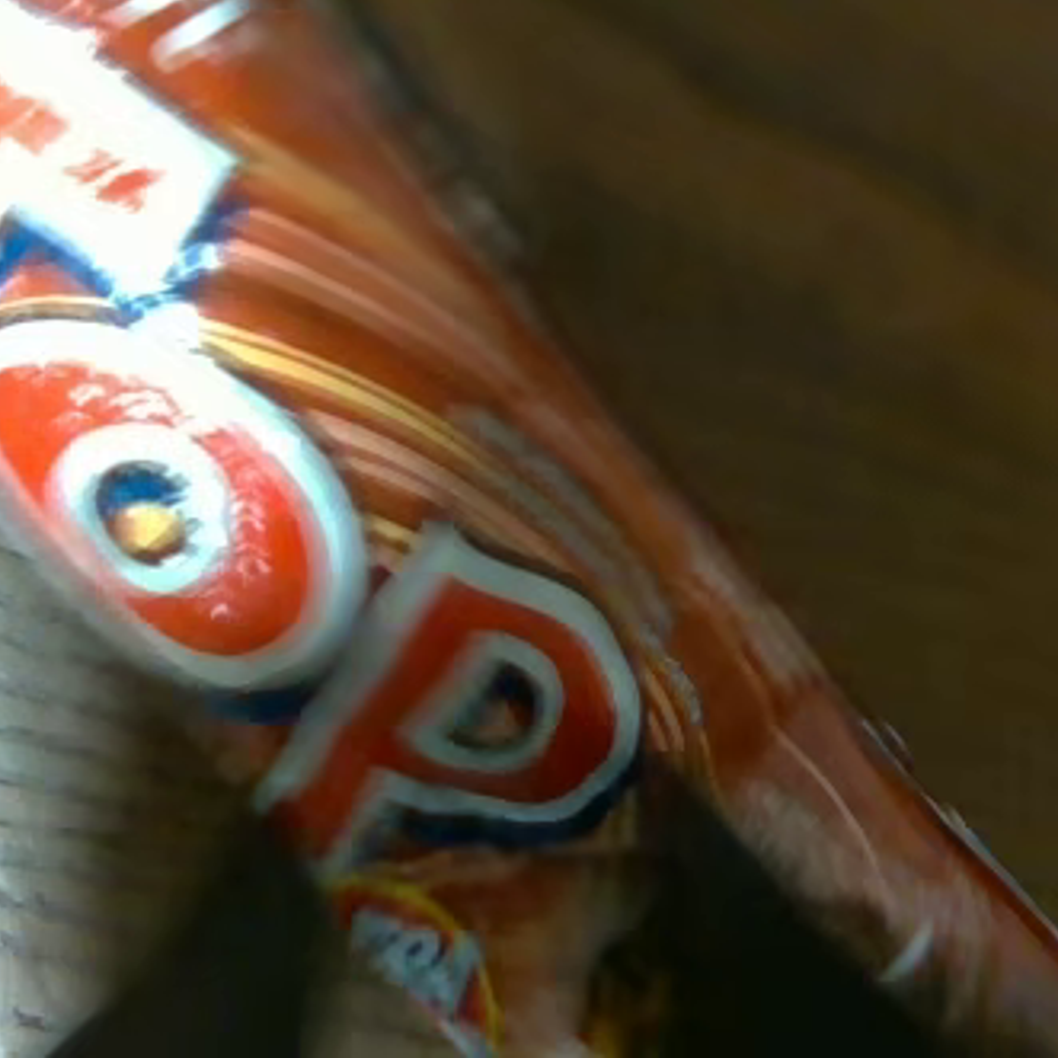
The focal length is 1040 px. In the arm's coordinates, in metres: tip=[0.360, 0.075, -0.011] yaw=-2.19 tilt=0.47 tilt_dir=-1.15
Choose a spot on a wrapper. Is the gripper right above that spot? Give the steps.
Wrapper: pixel (17, 110)
Where the gripper would land: (442, 858)
Offset right in the picture ≈ -0.033 m
Offset up in the picture ≈ 0.060 m
Picture right, in the arm's axes = (cos(yaw), sin(yaw)) = (cos(-2.19), sin(-2.19)) = (-0.580, -0.814)
Picture up, in the arm's axes = (-sin(yaw), cos(yaw)) = (0.814, -0.580)
Move = offset right × picture right + offset up × picture up = -0.033 × (-0.580, -0.814) + 0.060 × (0.814, -0.580) = (0.068, -0.008) m
New position = tip + move = (0.360, 0.075) + (0.068, -0.008) = (0.428, 0.067) m
Length of the move = √(0.068² + (-0.008)²) = 0.068 m
Lined up (within 0.02 m)? 0.068 ≥ 0.02, so no
